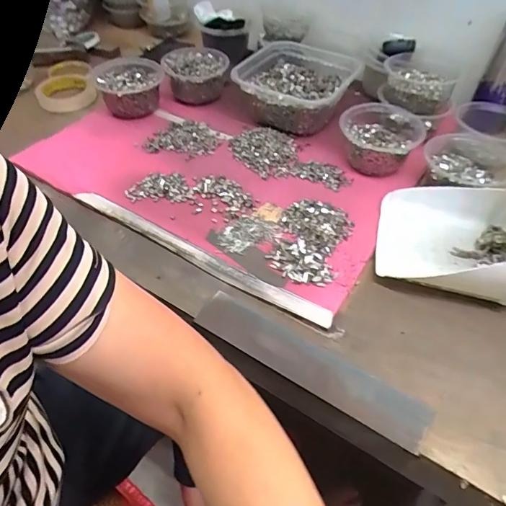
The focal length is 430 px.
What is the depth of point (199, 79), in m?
0.71
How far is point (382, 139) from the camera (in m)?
0.60
